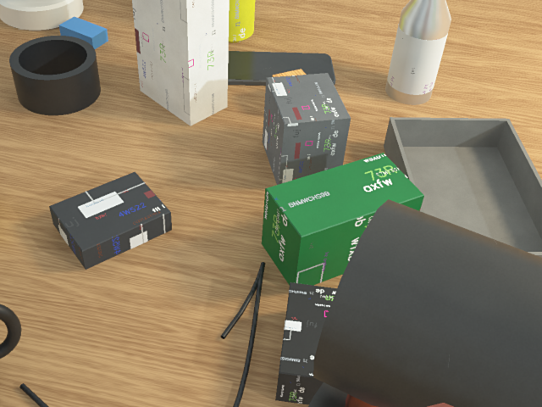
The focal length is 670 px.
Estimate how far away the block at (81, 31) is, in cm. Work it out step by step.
Real size ≈ 6.3 cm
Edge pixels: (62, 23), (106, 41)
Size in pixels = √((106 - 62)² + (41 - 23)²) = 48 px
Depth = focal length · real size / size in pixels = 670 · 6.3 / 48 = 87.9 cm
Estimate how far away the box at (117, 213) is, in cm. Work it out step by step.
Real size ≈ 9.3 cm
Edge pixels: (64, 239), (156, 196)
Size in pixels = √((156 - 64)² + (239 - 196)²) = 102 px
Depth = focal length · real size / size in pixels = 670 · 9.3 / 102 = 61.1 cm
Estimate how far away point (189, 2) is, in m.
0.665
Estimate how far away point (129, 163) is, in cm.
71.5
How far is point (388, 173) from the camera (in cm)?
61.4
